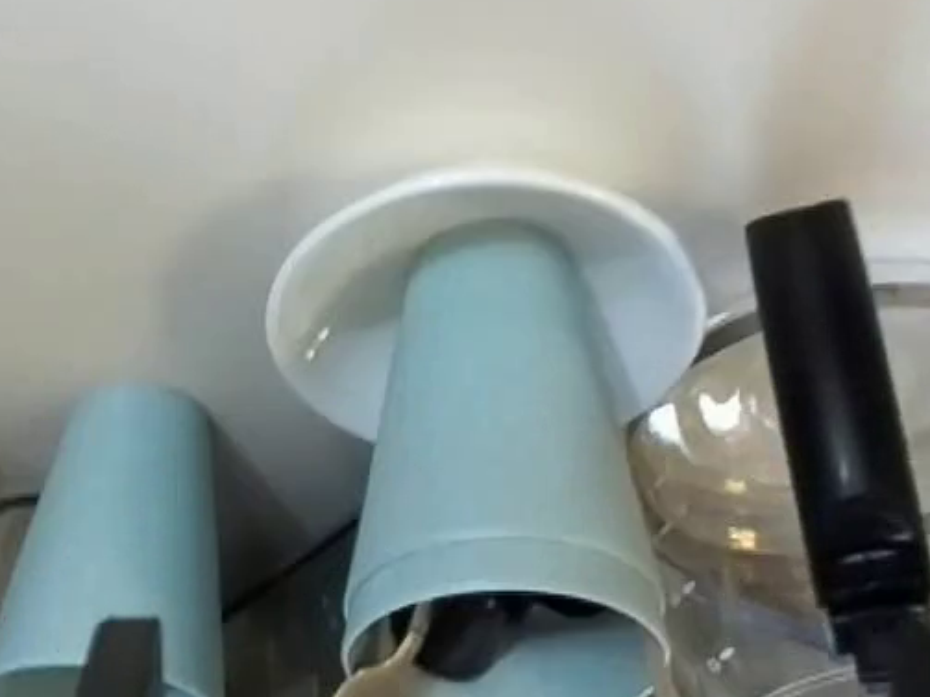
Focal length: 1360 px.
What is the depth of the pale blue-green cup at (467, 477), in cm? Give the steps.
Actual size ≈ 7.3 cm
Edge pixels: (368, 477), (631, 477)
Size in the image = 631 - 368 = 263 px
Distance from the camera = focal length · actual size / size in the image = 1360 · 7.3 / 263 = 37.7 cm
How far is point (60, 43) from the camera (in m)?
0.383
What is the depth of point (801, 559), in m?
0.502
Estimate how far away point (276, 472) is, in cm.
55.1
